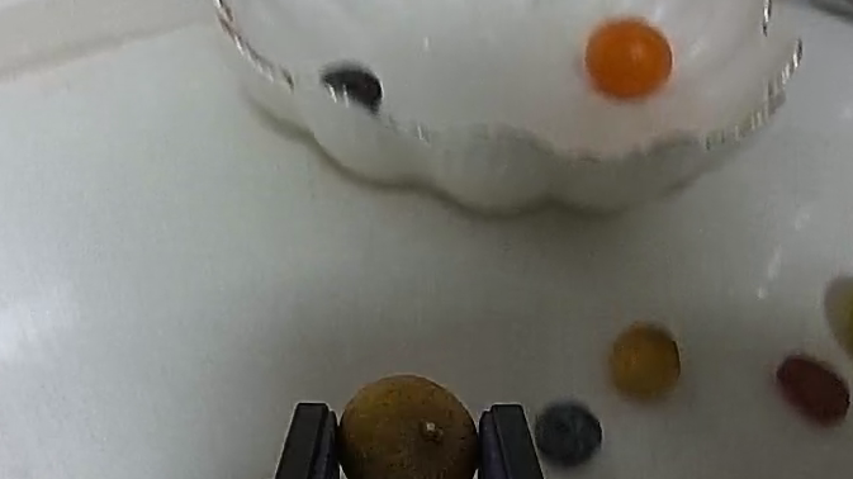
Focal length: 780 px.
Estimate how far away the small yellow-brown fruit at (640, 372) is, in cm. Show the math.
Actual size ≈ 2.8 cm
Edges: (631, 401), (657, 324)
Apparent size = √((657 − 631)² + (401 − 324)²) = 81 px
Depth = focal length × actual size / apparent size = 780 × 2.8 / 81 = 27.0 cm
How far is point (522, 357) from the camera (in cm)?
27.9
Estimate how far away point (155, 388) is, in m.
0.258
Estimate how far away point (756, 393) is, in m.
0.270
